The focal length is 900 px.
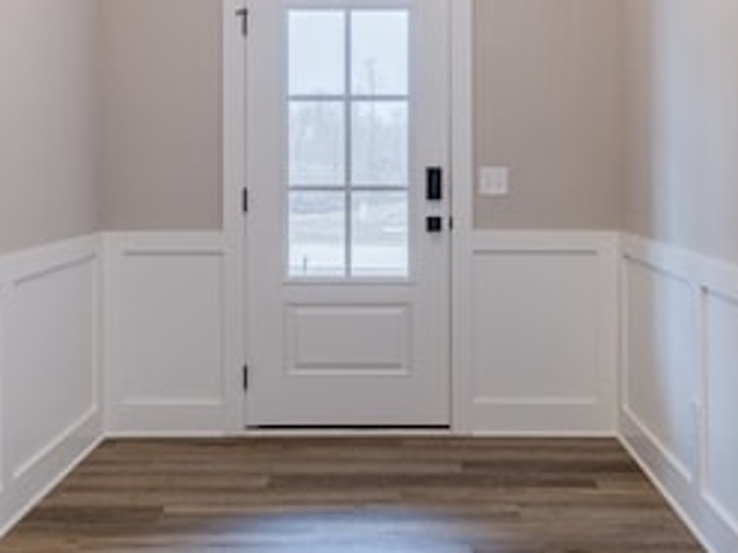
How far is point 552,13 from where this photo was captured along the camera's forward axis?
3678 millimetres

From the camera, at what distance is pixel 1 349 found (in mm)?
2909

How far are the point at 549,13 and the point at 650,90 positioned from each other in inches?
26.6

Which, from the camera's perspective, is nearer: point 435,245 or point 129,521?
point 129,521

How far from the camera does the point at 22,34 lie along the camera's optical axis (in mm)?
2973

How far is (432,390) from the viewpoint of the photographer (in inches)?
154

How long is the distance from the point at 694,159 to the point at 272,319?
75.8 inches

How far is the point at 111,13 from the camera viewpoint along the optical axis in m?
3.79

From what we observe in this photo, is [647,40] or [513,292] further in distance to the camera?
[513,292]

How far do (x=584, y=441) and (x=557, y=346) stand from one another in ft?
1.33

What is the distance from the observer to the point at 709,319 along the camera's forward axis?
8.72ft

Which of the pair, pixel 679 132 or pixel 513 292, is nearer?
pixel 679 132

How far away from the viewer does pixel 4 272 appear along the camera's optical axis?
114 inches

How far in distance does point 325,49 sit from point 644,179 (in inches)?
56.5

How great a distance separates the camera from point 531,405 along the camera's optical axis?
390 centimetres

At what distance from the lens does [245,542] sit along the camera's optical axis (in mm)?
2843

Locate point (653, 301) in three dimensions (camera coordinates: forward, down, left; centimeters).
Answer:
(330, 9, -106)

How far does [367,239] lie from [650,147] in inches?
49.3

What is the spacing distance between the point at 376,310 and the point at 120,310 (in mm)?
1084

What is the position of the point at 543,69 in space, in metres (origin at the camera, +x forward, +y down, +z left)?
(3.72, -0.89, -0.75)

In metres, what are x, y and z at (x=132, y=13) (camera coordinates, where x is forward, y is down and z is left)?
(3.78, -1.13, 0.99)
